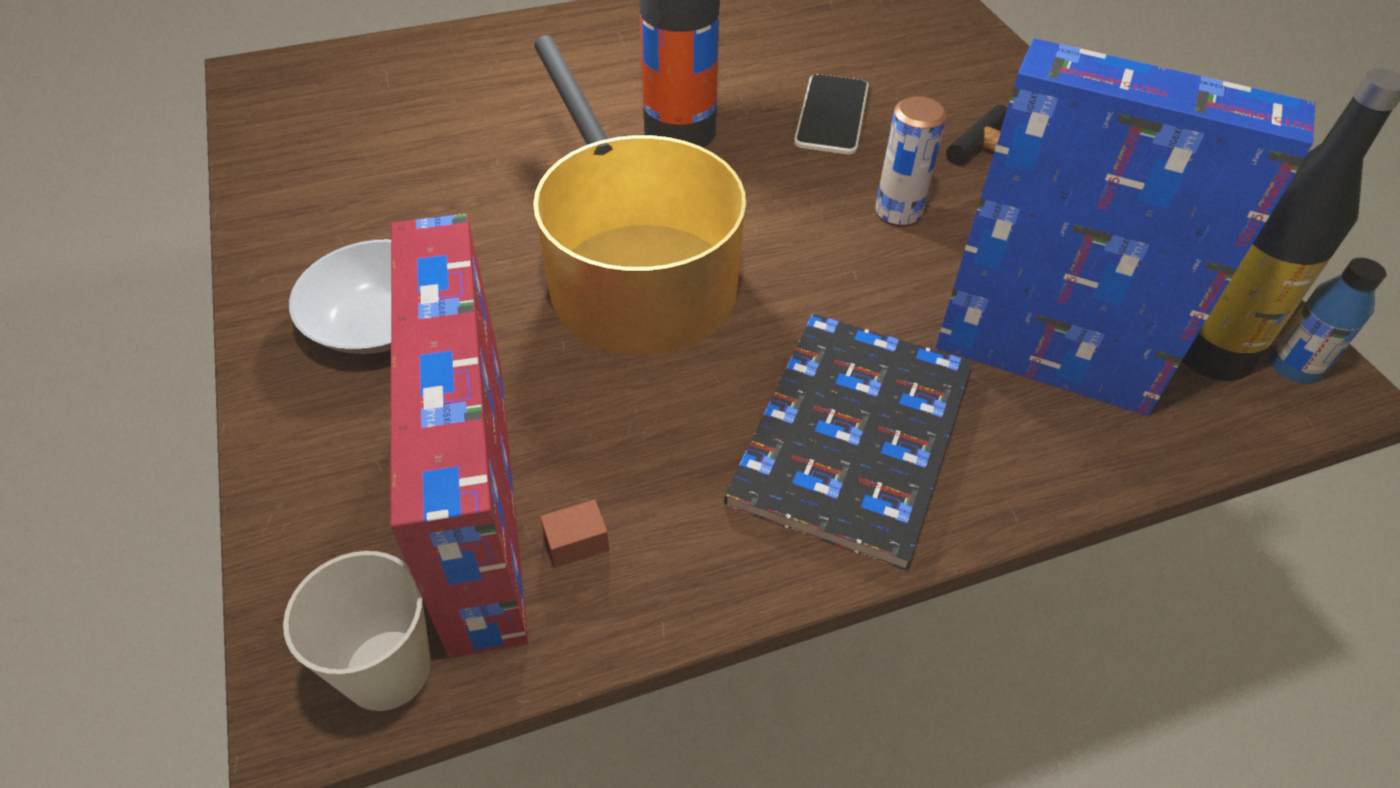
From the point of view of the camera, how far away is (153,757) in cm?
140.9

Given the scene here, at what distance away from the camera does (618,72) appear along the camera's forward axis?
4.078 ft

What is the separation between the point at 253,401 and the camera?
877mm

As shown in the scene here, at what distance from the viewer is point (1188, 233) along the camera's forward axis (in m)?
0.735

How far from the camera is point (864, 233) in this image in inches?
41.04

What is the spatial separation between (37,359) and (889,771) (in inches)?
71.47

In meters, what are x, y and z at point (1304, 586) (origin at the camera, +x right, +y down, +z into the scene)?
(1.039, 0.331, 1.621)

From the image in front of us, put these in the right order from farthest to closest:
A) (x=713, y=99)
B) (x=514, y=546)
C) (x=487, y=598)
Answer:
1. (x=713, y=99)
2. (x=514, y=546)
3. (x=487, y=598)

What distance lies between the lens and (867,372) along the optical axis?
0.890 m

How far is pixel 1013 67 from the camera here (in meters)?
1.265

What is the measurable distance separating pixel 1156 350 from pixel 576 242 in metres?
0.577

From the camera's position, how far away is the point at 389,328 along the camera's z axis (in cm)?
93.4

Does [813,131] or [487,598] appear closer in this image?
[487,598]

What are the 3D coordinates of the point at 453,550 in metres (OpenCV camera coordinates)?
(-0.159, 0.101, 0.608)

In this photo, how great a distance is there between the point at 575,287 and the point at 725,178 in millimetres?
193

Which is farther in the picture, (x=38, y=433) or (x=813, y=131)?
(x=38, y=433)

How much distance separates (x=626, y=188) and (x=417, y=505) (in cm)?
51.6

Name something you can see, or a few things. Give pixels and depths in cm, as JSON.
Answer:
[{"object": "pot", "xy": [637, 227], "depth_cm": 103.7}, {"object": "box", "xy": [1116, 219], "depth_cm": 75.2}]
